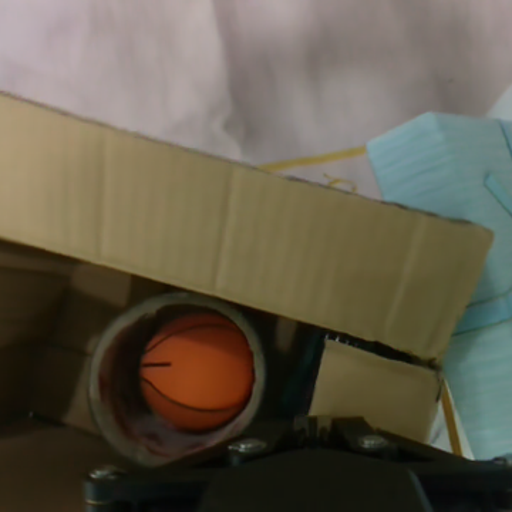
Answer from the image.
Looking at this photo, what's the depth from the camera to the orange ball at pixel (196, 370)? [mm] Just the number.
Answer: 320
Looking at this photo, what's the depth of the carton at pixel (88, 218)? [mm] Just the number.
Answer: 230
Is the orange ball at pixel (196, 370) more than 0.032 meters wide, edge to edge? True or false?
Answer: True
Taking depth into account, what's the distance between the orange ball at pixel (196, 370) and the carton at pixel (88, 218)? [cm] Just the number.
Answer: 11.7
